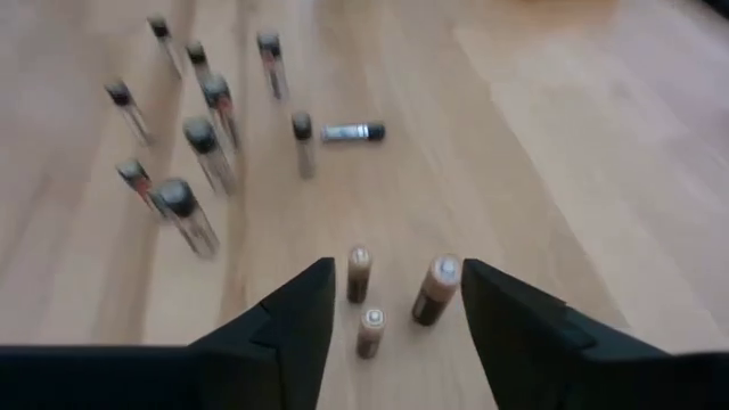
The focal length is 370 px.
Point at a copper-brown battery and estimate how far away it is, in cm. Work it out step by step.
Location: (441, 283)
Edges: (423, 283), (451, 296)
Size in the image = √((451 − 423)² + (296 − 283)²) = 31 px
Real size ≈ 1.2 cm
Distance from the camera = focal length × real size ÷ size in the image = 370 × 1.2 ÷ 31 = 14.3 cm
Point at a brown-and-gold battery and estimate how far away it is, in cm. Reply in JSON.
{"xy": [360, 257], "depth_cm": 15.2}
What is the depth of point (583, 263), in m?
0.204
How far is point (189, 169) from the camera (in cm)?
23.1
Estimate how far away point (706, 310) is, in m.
0.191
